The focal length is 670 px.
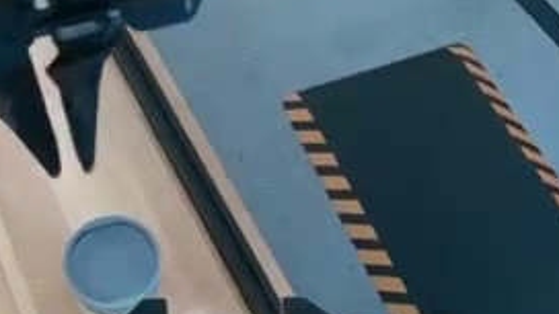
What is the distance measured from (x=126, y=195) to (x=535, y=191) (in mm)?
1244

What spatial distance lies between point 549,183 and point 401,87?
1.277 ft

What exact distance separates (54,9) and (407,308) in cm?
119.7

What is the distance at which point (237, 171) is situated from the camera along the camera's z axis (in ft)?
4.94

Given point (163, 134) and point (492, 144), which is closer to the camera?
point (163, 134)

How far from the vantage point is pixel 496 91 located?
5.597 ft

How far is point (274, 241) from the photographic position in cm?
143.8

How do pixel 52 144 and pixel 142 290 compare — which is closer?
pixel 52 144

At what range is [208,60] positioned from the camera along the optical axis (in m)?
1.65

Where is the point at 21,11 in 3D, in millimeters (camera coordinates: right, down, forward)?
(-112, -63, 277)

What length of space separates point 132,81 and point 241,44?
1123mm

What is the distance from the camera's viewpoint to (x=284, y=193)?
1.50m

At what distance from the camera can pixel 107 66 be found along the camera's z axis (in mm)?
597

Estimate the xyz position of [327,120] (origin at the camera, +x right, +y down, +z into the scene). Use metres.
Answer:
(0.101, -0.082, 1.587)

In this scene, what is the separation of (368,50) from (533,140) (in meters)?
0.44

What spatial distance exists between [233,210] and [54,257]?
14.8 cm

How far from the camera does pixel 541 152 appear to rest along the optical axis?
1.65 metres

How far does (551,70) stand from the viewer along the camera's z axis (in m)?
1.78

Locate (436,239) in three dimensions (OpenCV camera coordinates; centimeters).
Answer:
(32.4, 17.9, 147.7)

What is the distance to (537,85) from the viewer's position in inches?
69.05

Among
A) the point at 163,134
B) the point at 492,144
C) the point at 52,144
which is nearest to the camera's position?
the point at 52,144

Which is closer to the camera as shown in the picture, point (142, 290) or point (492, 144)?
point (142, 290)

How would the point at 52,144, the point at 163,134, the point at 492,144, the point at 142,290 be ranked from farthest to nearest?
the point at 492,144 > the point at 163,134 > the point at 142,290 > the point at 52,144
